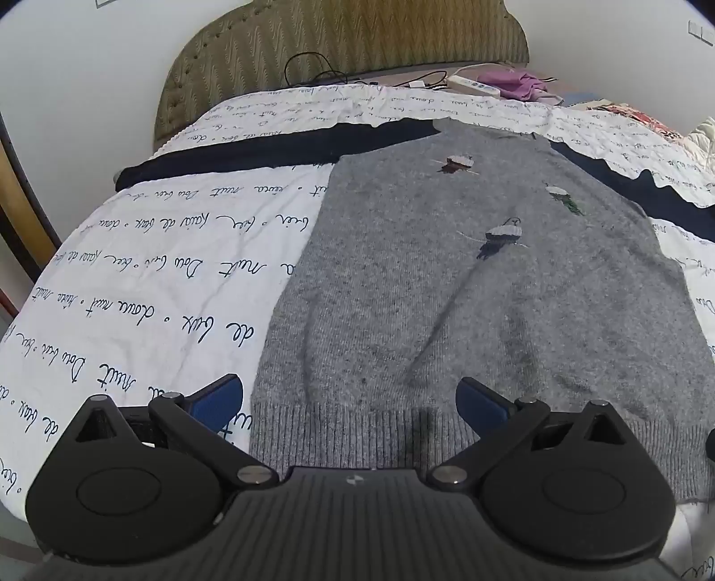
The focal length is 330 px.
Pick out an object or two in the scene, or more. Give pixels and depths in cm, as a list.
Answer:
- white power strip (474, 86): 80.8 cm
- crumpled purple cloth (517, 86): 80.3 cm

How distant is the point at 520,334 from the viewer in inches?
8.37

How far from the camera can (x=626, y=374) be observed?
179 mm

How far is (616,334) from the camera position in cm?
20.4

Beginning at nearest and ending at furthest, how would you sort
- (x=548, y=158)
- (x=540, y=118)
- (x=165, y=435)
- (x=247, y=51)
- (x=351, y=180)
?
1. (x=165, y=435)
2. (x=351, y=180)
3. (x=548, y=158)
4. (x=540, y=118)
5. (x=247, y=51)

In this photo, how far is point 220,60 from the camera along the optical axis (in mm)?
712

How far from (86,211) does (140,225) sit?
25.28 inches

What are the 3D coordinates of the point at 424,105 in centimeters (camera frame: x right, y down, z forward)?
(13.9, -38.0, 56.3)

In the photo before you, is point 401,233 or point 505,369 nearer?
point 505,369

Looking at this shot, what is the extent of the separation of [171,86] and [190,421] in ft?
3.21

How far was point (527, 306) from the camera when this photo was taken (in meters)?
0.23

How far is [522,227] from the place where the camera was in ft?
0.96

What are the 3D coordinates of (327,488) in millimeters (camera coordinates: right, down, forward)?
(-5, 36, 56)

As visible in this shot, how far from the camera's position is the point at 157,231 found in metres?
0.33

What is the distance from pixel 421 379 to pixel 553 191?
0.32 meters

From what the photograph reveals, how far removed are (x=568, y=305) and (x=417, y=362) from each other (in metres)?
0.14

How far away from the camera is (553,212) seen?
316 mm

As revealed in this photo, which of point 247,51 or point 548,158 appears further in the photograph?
point 247,51
